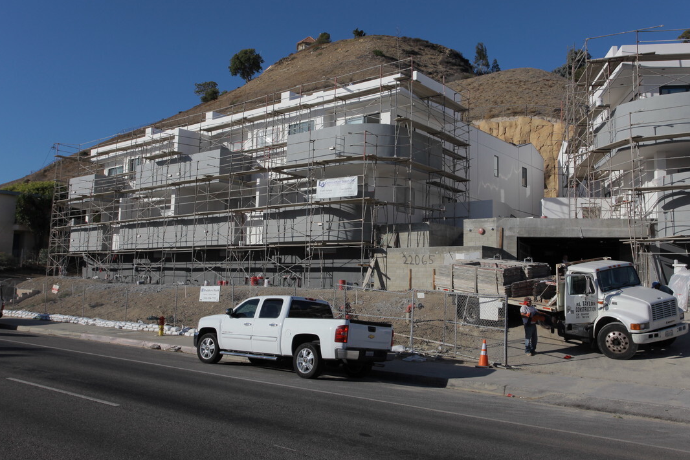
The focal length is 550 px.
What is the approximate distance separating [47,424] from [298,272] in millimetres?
23148

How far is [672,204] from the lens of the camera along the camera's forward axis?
2205 centimetres

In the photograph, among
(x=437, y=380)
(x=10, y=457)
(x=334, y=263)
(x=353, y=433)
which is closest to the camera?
(x=10, y=457)

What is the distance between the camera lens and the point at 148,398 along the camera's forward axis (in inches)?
355

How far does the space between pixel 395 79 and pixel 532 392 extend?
19871 mm

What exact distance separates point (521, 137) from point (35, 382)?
160 ft

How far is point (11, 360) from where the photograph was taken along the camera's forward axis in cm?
1297

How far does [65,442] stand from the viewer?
253 inches

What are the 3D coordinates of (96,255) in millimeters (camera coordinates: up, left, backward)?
(-2046, 19737, -43979)

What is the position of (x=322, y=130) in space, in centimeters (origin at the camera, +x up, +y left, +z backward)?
(522, 116, -2854)

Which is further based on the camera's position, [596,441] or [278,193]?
[278,193]

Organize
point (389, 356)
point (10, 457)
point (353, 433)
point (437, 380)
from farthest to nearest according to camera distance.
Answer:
1. point (389, 356)
2. point (437, 380)
3. point (353, 433)
4. point (10, 457)

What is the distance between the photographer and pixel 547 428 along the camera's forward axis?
8172mm

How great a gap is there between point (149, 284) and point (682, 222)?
29056 millimetres

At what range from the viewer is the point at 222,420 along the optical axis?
7685mm

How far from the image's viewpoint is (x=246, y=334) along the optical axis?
13.2 metres

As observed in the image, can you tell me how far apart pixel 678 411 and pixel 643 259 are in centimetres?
1387

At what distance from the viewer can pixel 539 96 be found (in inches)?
2407

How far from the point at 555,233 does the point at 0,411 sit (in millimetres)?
20795

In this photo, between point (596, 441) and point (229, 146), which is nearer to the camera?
point (596, 441)

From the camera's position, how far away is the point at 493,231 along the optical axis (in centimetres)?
2389

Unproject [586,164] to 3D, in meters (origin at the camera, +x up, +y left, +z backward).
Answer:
(3.66, -13.50, -30.13)
